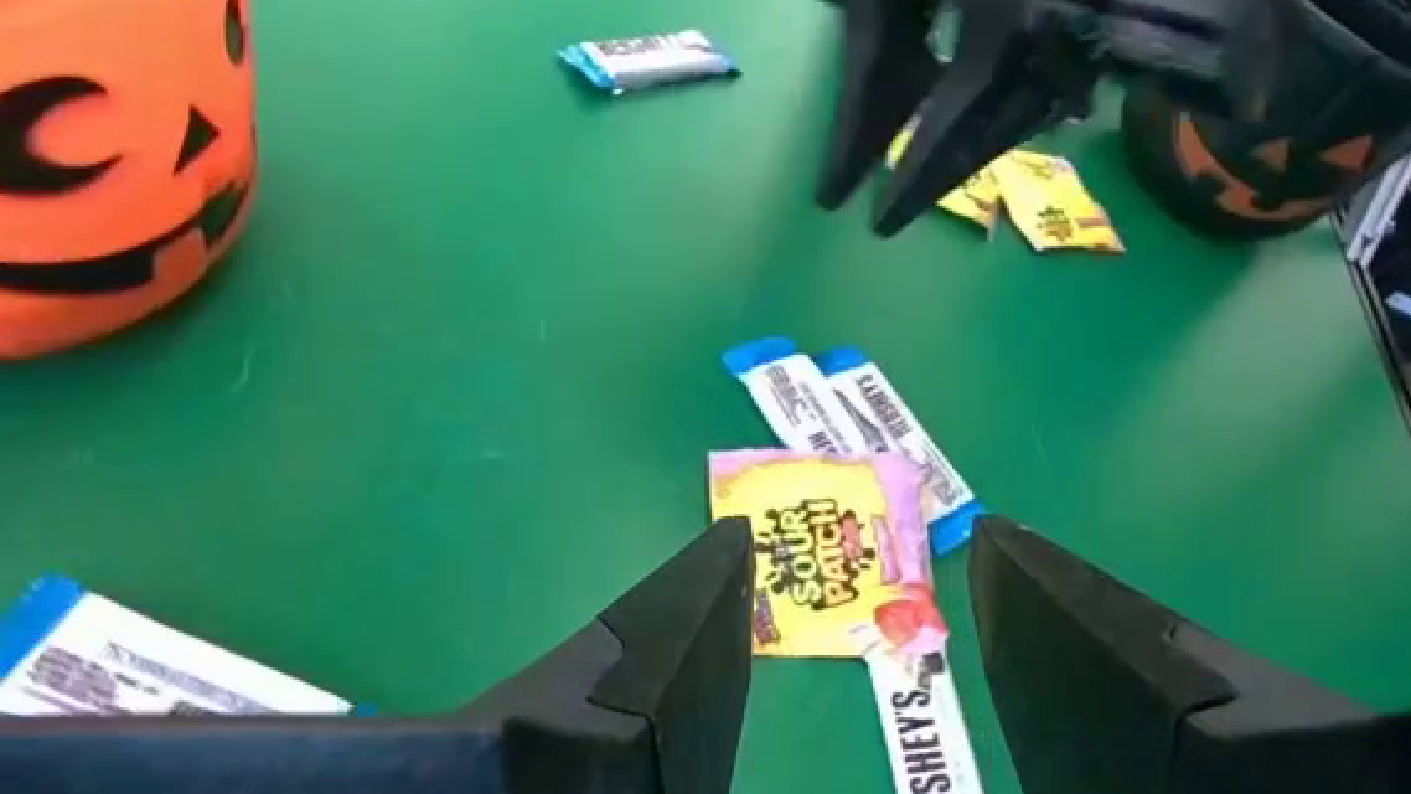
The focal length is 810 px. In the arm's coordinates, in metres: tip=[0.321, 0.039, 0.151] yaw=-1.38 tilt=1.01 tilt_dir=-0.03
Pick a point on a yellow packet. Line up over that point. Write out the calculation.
Yellow packet: at (831, 584)
Spot straight below the gripper: (657, 788)
Gap right in the picture ≈ 0.053 m
Gap up in the picture ≈ 0.068 m
Picture right, in the arm's axes = (cos(yaw), sin(yaw)) = (cos(-1.38), sin(-1.38)) = (0.190, -0.982)
Picture up, in the arm's axes = (-sin(yaw), cos(yaw)) = (0.982, 0.190)
Move = gap right × picture right + gap up × picture up = 0.053 × (0.190, -0.982) + 0.068 × (0.982, 0.190) = (0.077, -0.039) m
Goal = tip + move = (0.321, 0.039) + (0.077, -0.039) = (0.398, 0.000) m
Length of the move = √(0.077² + (-0.039)²) = 0.086 m
Lined up before the move (within 0.02 m)? 0.086 ≥ 0.02, so no
